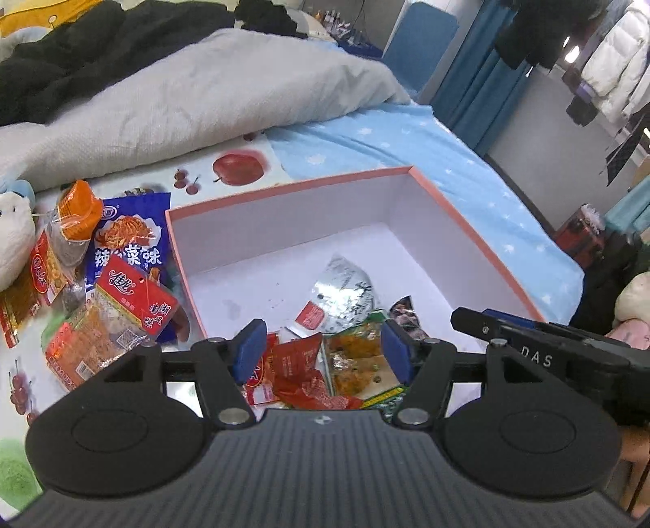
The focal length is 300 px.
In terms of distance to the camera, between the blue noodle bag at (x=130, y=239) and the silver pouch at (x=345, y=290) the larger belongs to the silver pouch.
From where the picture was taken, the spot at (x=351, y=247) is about 44.2 centimeters away.
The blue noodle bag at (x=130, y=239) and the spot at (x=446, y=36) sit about 168.4 centimeters from each other.
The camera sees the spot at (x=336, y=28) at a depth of 153.8 centimeters.
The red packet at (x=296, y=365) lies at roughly 27.1 centimeters from the camera.
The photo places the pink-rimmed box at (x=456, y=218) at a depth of 37.3 centimeters.
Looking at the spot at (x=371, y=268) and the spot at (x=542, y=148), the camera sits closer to the spot at (x=371, y=268).
